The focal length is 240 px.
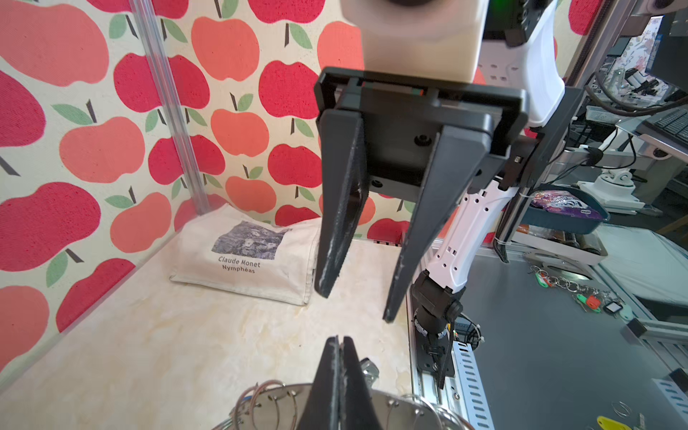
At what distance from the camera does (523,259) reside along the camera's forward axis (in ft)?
2.37

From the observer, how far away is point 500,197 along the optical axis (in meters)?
0.38

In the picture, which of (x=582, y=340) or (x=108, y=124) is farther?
(x=108, y=124)

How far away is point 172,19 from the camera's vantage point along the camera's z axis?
0.62m

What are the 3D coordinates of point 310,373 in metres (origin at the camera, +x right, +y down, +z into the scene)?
(-0.053, 0.290, 0.457)

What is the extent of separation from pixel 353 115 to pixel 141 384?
1.926 feet

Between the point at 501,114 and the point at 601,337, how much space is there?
0.74 metres

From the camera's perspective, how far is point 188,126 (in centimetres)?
76.0

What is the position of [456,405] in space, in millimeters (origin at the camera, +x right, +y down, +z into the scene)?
(207, 320, 422)

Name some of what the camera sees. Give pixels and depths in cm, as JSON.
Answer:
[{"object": "cream cloth bag", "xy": [245, 261], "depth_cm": 58.3}]

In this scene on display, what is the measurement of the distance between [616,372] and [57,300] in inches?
45.77

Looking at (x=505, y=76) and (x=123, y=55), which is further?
(x=123, y=55)

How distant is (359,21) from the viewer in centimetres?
8.0

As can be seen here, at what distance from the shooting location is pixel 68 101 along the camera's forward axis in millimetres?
504

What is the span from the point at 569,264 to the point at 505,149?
0.86 meters

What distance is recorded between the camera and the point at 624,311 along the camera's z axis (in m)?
0.59

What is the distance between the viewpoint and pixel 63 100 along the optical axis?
1.623ft

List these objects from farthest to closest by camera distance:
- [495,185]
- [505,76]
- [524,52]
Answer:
[495,185] → [505,76] → [524,52]
